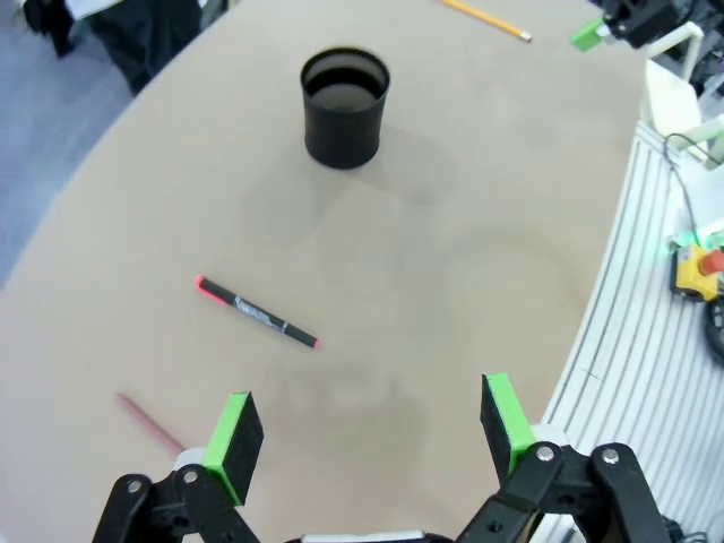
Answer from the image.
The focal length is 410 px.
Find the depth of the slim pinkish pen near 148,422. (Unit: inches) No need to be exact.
14 inches
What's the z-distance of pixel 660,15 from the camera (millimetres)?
207 millimetres
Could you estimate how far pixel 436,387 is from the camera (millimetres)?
376 millimetres
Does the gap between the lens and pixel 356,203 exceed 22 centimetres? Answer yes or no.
yes
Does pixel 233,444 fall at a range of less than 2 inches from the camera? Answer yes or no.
no
